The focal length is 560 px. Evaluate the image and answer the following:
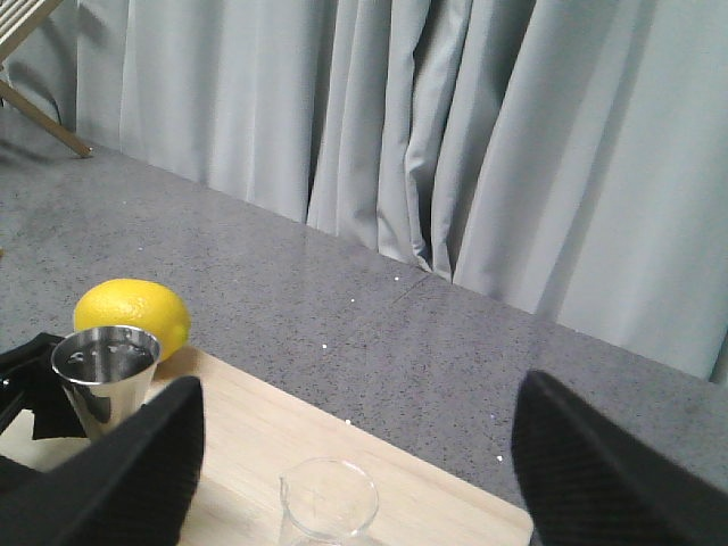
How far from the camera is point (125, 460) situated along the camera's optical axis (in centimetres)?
8.0

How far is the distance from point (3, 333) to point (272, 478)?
280mm

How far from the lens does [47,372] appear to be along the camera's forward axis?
0.290 metres

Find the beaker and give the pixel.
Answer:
[328,501]

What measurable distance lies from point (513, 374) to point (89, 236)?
498 mm

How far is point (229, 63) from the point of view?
804 millimetres

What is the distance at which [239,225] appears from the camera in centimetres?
74.8

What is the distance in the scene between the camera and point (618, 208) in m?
0.605

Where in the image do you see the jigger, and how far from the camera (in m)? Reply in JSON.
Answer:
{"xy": [106, 369], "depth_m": 0.275}

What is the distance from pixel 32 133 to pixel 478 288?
2.611 ft

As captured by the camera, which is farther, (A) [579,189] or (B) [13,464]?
(A) [579,189]

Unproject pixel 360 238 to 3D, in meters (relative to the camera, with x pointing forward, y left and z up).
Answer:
(0.750, 0.011, 0.031)

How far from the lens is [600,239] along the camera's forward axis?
0.624m

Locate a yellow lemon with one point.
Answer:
(131,317)

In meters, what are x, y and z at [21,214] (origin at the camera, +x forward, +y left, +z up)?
(0.678, 0.419, 0.056)

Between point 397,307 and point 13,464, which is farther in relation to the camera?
point 397,307

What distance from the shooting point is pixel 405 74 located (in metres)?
0.627

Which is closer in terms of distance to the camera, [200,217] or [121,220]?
[121,220]

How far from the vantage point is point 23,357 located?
0.951 ft

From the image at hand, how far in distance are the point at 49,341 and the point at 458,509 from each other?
261 mm
